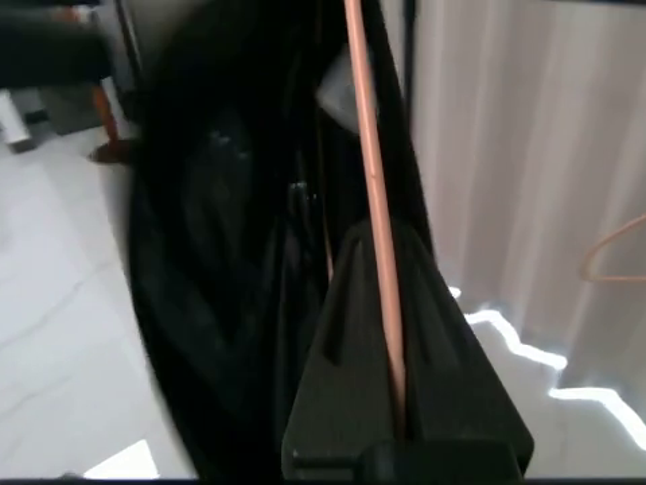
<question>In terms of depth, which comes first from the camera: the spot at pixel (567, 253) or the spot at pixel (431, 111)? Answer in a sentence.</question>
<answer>Of the spot at pixel (567, 253) and the spot at pixel (431, 111), the one in front from the camera's view is the spot at pixel (567, 253).</answer>
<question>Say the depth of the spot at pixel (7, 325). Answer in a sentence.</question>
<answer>Measured from the camera, the spot at pixel (7, 325) is 174 cm away.</answer>
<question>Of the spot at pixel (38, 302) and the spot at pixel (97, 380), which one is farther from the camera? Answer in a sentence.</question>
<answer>Between the spot at pixel (38, 302) and the spot at pixel (97, 380), the one that lies farther from the camera is the spot at pixel (38, 302).</answer>
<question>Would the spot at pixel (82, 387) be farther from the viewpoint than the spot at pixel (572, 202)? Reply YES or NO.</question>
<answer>YES</answer>
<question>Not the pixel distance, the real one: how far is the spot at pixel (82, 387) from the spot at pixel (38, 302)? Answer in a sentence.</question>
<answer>The vector from the spot at pixel (82, 387) to the spot at pixel (38, 302) has a length of 58 cm.</answer>
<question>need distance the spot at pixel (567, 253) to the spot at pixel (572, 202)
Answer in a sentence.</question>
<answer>The distance of the spot at pixel (567, 253) from the spot at pixel (572, 202) is about 15 cm.</answer>
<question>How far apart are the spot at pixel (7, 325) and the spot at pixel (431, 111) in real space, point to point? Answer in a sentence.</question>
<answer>From the spot at pixel (7, 325) to the spot at pixel (431, 111) it is 178 cm.</answer>
